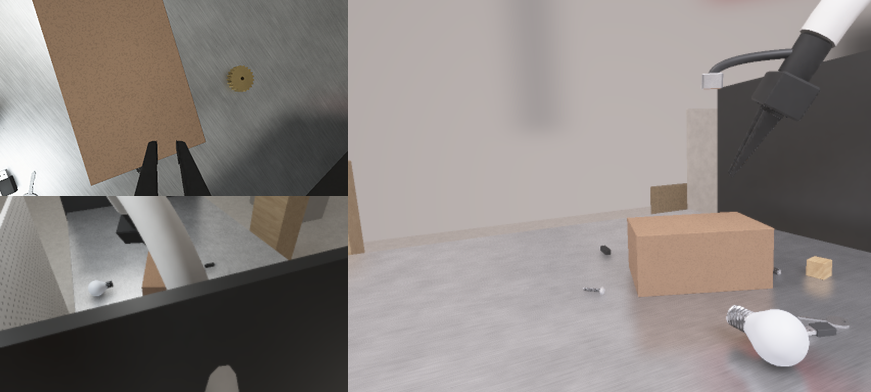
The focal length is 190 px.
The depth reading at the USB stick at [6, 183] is 24.3 centimeters.
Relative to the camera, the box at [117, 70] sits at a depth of 20.6 centimeters.
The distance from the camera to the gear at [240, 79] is 35.2 centimeters.
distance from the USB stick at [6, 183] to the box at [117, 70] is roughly 23.1 centimeters
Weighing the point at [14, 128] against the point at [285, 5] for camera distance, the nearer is the point at [14, 128].
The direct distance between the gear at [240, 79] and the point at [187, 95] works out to 15.9 centimeters.
